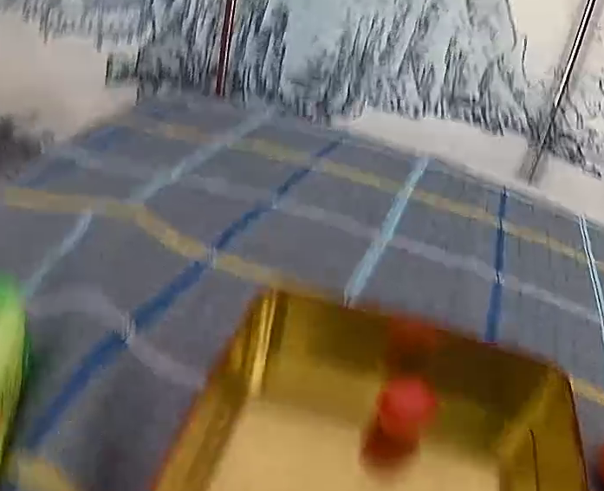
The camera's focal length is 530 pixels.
Question: If I'm looking through this camera, how far away is the spot at (372,33)?
Answer: roughly 0.727 m

Question: Is the camera more than 1.5 m away from the spot at (204,20)? Reply YES or NO.
Answer: NO

Question: Of the spot at (460,452) and the spot at (534,26), which is a longer way from the camera?
Answer: the spot at (534,26)

Question: Give me the range from the camera to the spot at (391,452).
Answer: roughly 0.261 m

Question: I want to know how far the spot at (64,393) is from the camera.
Answer: roughly 0.230 m

Question: From the camera's point of view, is the spot at (28,205) more than 0.86 m away? Reply YES or NO.
Answer: NO

Question: How far apart are the spot at (64,393) and the spot at (372,33) in real space, point to point?
Answer: roughly 0.658 m

